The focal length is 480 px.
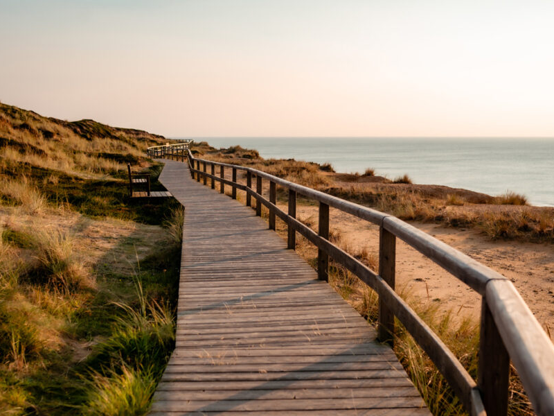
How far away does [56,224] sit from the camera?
29.8ft

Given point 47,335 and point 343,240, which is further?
point 343,240

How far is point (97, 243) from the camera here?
8.26 m

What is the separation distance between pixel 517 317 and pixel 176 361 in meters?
2.45

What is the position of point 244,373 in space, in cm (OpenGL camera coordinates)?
(-21, -110, -321)

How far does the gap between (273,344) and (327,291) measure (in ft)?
4.89

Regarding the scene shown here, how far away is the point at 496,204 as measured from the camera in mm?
16385

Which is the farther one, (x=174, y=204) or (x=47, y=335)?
(x=174, y=204)

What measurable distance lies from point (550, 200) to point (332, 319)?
1398 inches

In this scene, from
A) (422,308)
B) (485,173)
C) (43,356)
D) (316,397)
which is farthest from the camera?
(485,173)

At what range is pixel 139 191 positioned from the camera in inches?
595

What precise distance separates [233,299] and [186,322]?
693 mm

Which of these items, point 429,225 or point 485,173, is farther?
point 485,173

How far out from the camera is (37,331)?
408cm

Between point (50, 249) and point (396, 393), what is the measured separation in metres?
4.94

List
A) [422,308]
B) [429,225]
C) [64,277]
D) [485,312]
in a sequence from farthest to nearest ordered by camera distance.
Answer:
[429,225] → [64,277] → [422,308] → [485,312]

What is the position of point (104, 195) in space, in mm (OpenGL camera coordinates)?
(-4921, 346, -13829)

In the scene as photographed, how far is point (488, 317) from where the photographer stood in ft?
6.83

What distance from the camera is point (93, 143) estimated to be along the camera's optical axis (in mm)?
32969

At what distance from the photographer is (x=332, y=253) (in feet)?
16.2

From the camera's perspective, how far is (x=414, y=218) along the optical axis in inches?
534

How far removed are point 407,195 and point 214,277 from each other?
12.3 meters

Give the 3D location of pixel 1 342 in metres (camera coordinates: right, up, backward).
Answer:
(-2.20, -1.08, -3.89)
